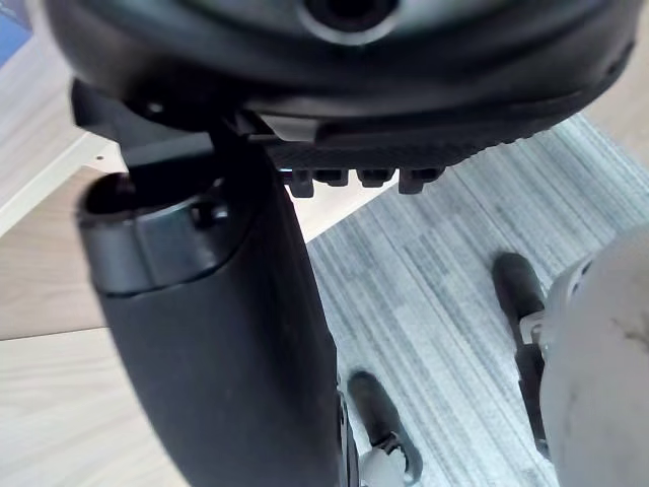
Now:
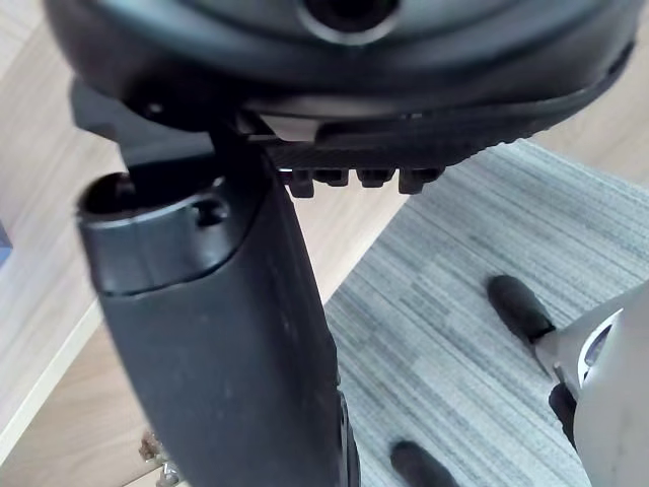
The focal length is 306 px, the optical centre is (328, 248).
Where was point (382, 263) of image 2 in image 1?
[398, 206]
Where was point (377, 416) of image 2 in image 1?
[347, 343]
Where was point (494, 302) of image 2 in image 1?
[495, 277]
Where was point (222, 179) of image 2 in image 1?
on the gripper
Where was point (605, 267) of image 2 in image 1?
hidden
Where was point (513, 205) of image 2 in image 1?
[552, 188]
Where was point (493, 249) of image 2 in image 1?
[514, 226]
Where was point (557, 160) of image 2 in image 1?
[613, 157]
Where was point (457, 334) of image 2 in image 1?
[449, 295]
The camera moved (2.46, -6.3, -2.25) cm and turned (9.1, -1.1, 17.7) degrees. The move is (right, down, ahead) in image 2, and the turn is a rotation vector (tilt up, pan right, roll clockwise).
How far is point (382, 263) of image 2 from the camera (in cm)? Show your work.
Same point in image 1: (398, 206)
Lens distortion: small
With the camera's turn undone = (398, 206) rotated by (-9.1, 1.1, -17.7) degrees = (395, 234)
Shift in y = 234 − 263 = -29 px
Pixels from centre = 234 − 248 = -14 px
Depth = (focal length × move down − pixels from centre × move ahead) / shift = (306 × (-6.3) − (-14) × (-2.25)) / (-29) = (-1927.8 − 31.5) / (-29) = -1959.3 / (-29) = 67.6 cm
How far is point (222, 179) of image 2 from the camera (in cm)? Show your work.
Same point in image 1: it moves with the camera, so can't triangulate
Estimated depth ≈ 4.5 cm
